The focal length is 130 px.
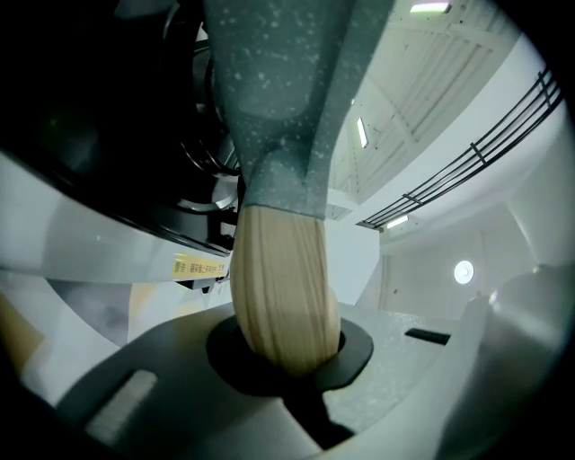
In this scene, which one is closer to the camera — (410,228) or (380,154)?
(380,154)

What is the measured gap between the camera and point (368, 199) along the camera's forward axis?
7.643ft

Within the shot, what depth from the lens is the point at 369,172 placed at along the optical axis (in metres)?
2.760

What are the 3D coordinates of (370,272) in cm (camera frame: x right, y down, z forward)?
(228.5, 121.9, 327.2)

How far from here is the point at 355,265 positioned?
3.231 meters

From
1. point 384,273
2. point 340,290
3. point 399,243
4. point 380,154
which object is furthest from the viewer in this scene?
point 384,273

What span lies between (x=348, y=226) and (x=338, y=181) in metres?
1.826

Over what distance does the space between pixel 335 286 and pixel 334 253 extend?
2.593 ft

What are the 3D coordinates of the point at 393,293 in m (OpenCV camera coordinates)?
(3.883, 2.391, 3.942)

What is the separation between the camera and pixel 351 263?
3224 mm

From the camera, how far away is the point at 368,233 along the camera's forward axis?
351.4cm

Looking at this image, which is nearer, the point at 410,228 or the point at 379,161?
the point at 379,161

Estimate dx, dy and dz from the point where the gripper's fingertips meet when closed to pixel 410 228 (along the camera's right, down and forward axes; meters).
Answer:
(4.008, -0.039, 3.424)

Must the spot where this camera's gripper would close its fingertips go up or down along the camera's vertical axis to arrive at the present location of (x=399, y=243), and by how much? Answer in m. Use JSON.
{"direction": "down", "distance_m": 0.462}

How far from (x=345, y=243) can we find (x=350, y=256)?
0.357 metres

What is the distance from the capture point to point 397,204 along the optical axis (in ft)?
8.079

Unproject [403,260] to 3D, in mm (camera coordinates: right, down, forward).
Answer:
(4145, 1134, 3877)

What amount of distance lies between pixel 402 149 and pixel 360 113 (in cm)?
268.4

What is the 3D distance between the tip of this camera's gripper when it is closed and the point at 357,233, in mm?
3839

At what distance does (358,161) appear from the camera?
3.312m

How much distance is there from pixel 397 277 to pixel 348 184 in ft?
12.512

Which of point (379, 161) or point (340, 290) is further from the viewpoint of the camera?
point (340, 290)

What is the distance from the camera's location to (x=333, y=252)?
10.554ft

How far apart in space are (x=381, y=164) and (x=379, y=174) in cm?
21.4

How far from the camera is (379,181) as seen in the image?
2013 mm

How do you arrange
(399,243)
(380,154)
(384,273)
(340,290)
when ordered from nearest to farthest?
1. (380,154)
2. (340,290)
3. (399,243)
4. (384,273)
